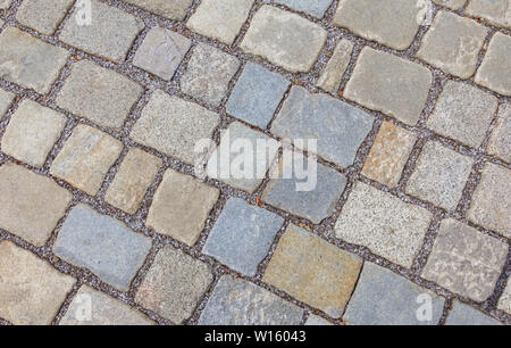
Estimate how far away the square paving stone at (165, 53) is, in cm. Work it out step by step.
Edges: (173, 31), (150, 72)
Real size ≈ 26.9 cm
Size in pixels = √((173 - 150)² + (72 - 31)²) = 47 px
Focal length ≈ 430 px
Depth = focal length × real size / size in pixels = 430 × 26.9 / 47 = 246.1 cm
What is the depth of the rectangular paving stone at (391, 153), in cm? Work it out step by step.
Edges: (400, 127), (376, 181)
Real size ≈ 31.6 cm
Size in pixels = √((400 - 376)² + (181 - 127)²) = 59 px
Depth = focal length × real size / size in pixels = 430 × 31.6 / 59 = 230.3 cm
